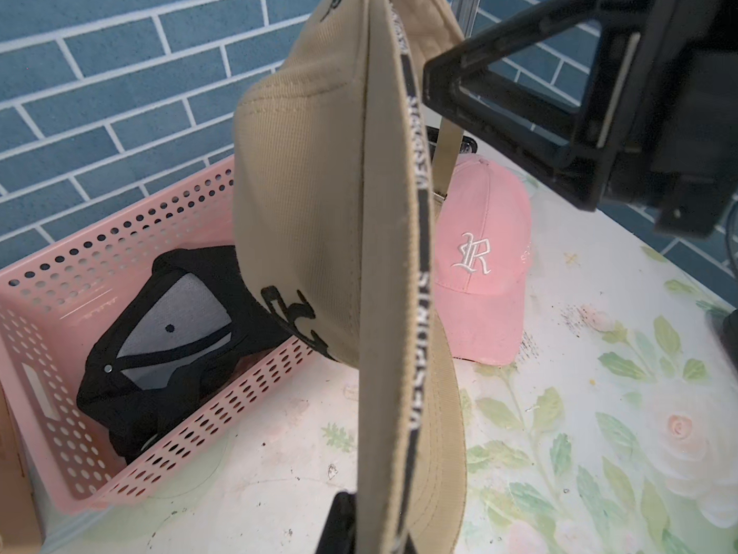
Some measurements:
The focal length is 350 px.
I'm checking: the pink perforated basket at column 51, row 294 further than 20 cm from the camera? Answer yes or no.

Yes

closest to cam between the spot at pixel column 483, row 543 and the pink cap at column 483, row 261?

spot at pixel column 483, row 543

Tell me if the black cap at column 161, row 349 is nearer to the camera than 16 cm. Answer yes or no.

No

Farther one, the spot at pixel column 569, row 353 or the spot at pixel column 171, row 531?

spot at pixel column 569, row 353

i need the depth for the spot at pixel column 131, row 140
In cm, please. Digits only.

44.0

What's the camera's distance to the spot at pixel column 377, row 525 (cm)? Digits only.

6.0

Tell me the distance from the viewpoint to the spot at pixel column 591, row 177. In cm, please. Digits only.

12.6

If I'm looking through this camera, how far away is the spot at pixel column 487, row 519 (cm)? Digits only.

32.5

